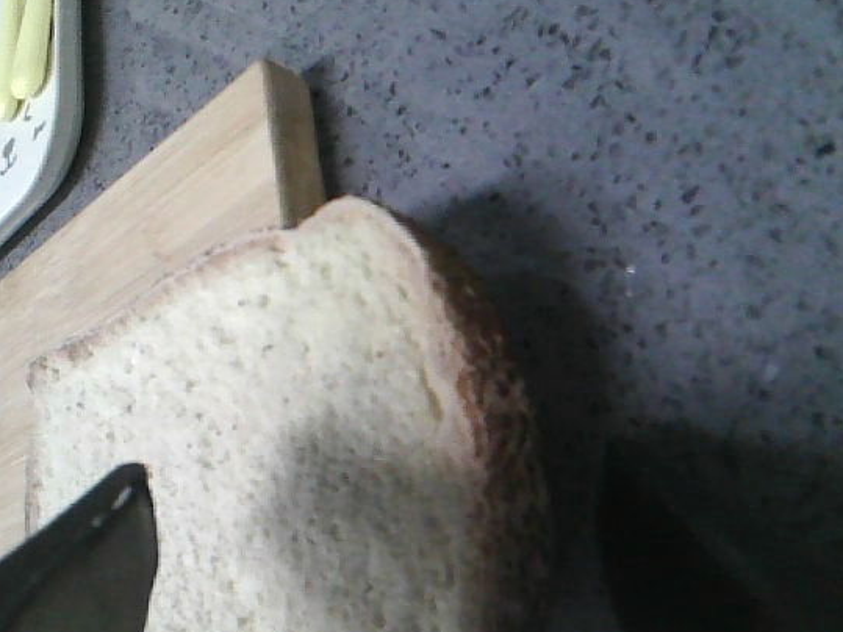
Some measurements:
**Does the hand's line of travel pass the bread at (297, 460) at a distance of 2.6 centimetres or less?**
yes

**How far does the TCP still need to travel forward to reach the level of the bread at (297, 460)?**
The bread at (297, 460): 2 centimetres.

